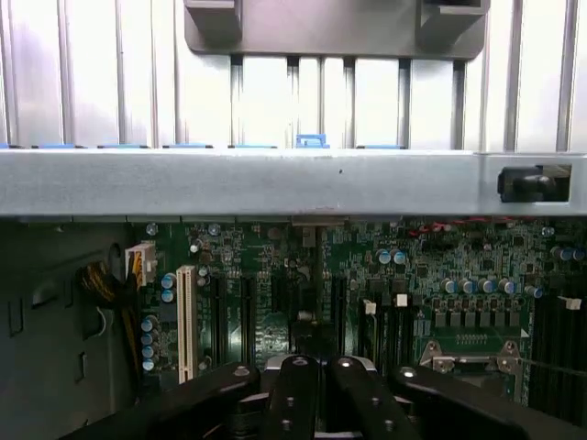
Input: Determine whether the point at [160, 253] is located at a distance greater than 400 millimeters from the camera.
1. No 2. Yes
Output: 1.
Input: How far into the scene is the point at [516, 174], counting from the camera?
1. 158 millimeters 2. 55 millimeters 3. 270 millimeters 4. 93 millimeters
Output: 4.
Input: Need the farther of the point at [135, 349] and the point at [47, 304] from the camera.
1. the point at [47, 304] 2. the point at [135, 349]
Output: 2.
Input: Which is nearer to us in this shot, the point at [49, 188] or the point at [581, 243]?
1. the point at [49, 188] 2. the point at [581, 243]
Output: 1.
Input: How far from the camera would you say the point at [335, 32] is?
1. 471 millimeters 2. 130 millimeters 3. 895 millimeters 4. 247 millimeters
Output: 4.
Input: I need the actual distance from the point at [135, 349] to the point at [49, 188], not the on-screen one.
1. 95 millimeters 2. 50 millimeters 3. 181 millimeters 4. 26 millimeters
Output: 3.
